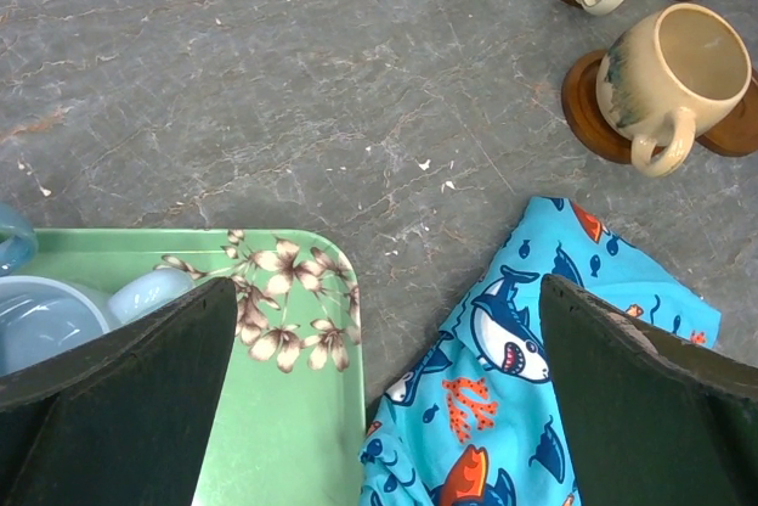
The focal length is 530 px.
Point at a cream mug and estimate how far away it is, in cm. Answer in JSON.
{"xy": [646, 74], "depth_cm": 38.2}
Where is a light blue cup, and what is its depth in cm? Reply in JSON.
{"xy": [13, 319], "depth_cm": 30.8}
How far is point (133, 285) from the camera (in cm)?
26.9
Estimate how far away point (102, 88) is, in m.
0.375
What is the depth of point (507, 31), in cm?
47.2
